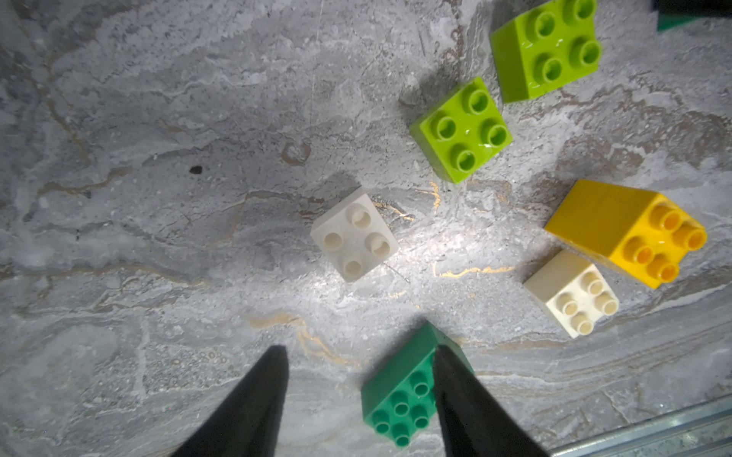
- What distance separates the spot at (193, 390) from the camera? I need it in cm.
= 15.9
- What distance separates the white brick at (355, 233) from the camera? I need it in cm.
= 11.8
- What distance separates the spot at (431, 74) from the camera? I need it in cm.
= 12.4
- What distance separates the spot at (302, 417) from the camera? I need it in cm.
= 17.1
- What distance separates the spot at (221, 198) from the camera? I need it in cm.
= 13.2
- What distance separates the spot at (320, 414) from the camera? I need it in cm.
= 17.1
